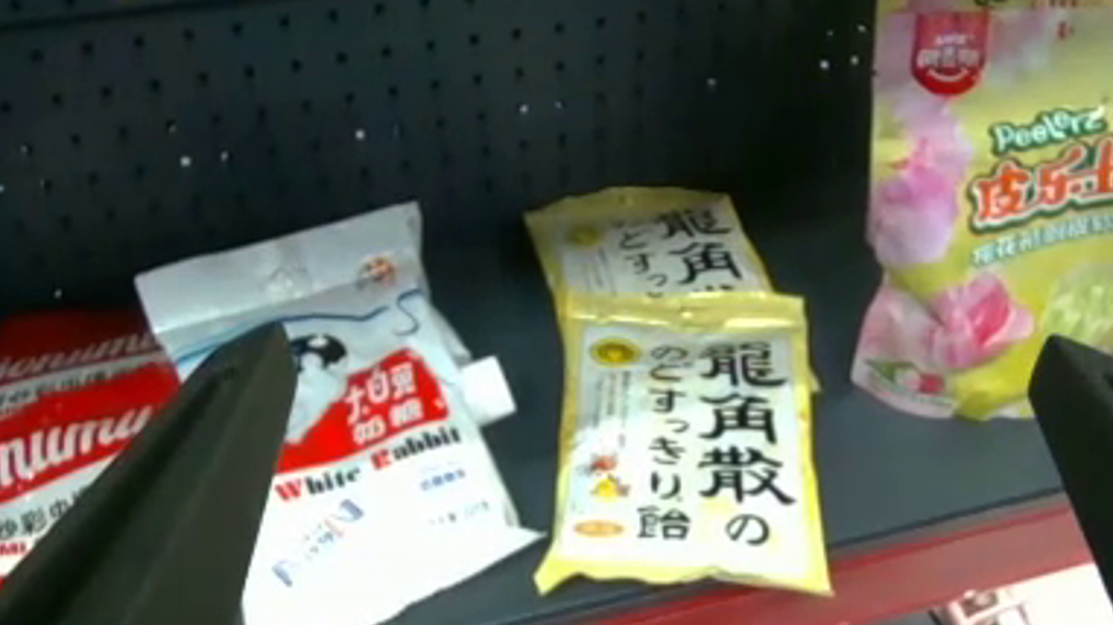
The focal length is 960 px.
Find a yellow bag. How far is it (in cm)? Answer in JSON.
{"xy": [687, 495], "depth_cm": 45.0}
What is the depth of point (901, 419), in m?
0.52
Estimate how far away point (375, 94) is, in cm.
53.8
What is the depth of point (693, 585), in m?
0.44
